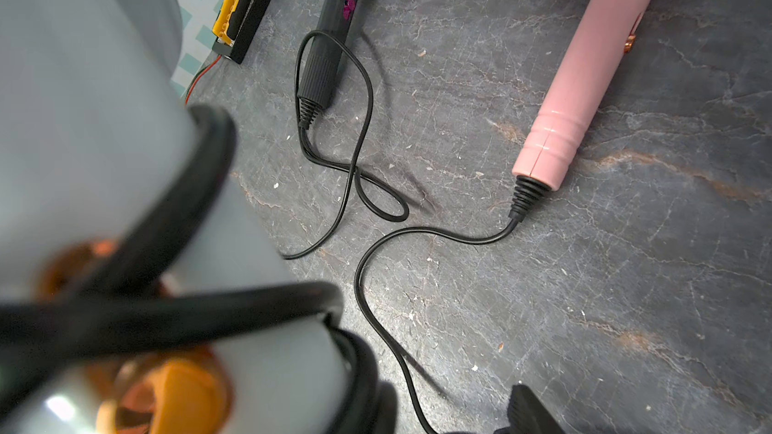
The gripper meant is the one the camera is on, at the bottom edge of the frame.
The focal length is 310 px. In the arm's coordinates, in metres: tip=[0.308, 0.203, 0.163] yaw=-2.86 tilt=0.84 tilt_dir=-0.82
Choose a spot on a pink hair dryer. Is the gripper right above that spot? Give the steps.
Pink hair dryer: pixel (602, 41)
Spot straight below the gripper: (496, 370)
Gap right in the picture ≈ 0.089 m
Gap up in the picture ≈ 0.194 m
Picture right, in the arm's axes = (cos(yaw), sin(yaw)) = (cos(-2.86), sin(-2.86)) = (-0.961, -0.278)
Picture up, in the arm's axes = (-sin(yaw), cos(yaw)) = (0.278, -0.961)
Move = gap right × picture right + gap up × picture up = 0.089 × (-0.961, -0.278) + 0.194 × (0.278, -0.961) = (-0.032, -0.211) m
New position = tip + move = (0.308, 0.203) + (-0.032, -0.211) = (0.276, -0.008) m
Distance to move = √((-0.032)² + (-0.211)²) = 0.213 m
Lined up (within 0.02 m)? 0.213 ≥ 0.02, so no
